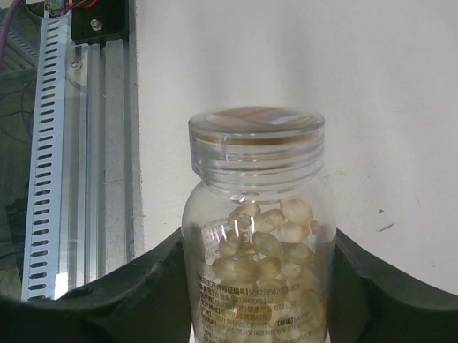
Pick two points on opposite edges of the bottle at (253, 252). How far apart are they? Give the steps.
Real size ~ 4.7 cm
Endpoints: (184, 252), (332, 252)
Apparent size = 332 - 184 = 148 px
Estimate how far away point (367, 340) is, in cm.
8.2
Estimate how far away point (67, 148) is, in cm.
38.0
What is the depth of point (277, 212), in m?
0.094
